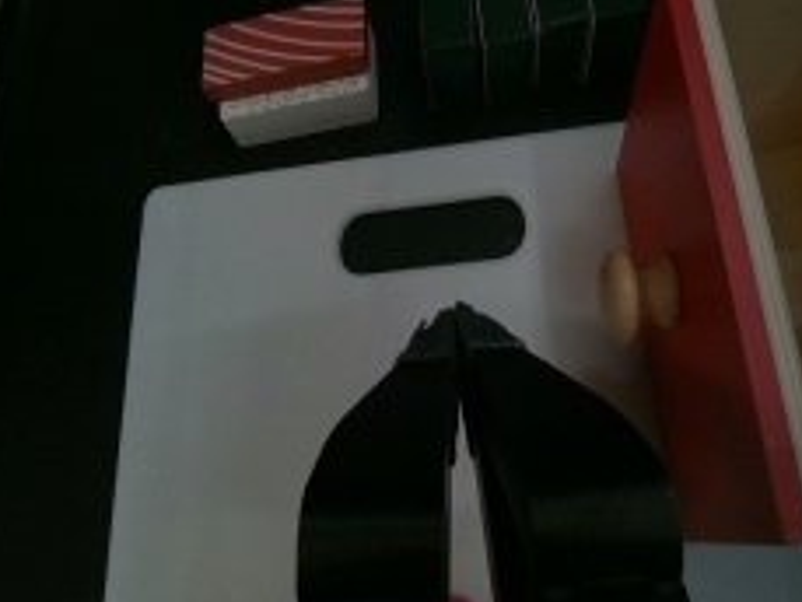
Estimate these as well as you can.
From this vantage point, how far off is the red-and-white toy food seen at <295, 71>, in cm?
The camera is 25.8 cm from the red-and-white toy food seen at <295, 71>.

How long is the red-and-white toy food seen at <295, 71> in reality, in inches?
Somewhere around 3.2 in.

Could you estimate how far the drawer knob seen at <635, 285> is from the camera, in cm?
18.3 cm.

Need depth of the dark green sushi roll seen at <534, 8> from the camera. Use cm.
It's 24.3 cm away.

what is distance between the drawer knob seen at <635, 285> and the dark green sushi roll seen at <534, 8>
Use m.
Roughly 0.112 m.

